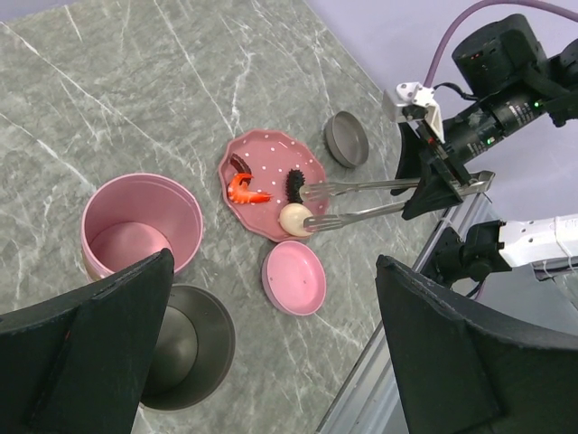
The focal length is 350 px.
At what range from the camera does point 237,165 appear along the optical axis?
0.550 metres

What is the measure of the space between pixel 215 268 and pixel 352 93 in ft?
1.655

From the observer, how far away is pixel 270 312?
1.695 ft

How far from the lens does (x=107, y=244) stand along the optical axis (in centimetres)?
43.7

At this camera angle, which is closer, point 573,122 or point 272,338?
point 272,338

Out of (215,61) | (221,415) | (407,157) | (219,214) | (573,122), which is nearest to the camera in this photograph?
(221,415)

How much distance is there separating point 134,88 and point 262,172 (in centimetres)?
23.2

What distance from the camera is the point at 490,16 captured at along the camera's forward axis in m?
0.661

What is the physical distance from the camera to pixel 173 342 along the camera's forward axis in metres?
0.443

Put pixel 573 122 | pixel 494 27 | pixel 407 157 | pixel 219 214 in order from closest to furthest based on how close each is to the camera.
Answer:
pixel 494 27
pixel 407 157
pixel 219 214
pixel 573 122

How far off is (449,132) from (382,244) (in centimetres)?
28.7

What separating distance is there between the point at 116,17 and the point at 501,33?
547 mm

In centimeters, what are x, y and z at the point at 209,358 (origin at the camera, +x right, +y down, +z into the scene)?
(-8.5, 15.1, 38.3)

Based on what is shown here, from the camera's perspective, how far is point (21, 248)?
0.401m

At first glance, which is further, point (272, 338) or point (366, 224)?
point (366, 224)

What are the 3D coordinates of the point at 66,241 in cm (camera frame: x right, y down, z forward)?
(-26.8, 2.7, 42.4)

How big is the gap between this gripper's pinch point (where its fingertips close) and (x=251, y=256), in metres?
0.387

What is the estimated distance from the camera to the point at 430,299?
9.4 centimetres

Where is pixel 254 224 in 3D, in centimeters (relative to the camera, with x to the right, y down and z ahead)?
(-5.1, 0.8, 54.1)

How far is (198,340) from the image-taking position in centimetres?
45.1

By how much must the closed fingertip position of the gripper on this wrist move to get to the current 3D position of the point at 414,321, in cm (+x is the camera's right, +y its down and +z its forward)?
(4.3, 1.2, -4.6)

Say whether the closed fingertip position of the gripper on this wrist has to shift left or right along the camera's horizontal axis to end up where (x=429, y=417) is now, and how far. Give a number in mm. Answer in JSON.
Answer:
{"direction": "right", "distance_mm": 43}

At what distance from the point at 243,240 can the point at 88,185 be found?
0.722 ft

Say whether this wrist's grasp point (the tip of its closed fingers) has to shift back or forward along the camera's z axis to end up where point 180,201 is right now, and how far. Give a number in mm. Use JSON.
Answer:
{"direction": "forward", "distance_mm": 222}

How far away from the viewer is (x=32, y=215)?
0.417m

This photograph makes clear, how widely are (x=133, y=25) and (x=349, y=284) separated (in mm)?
554
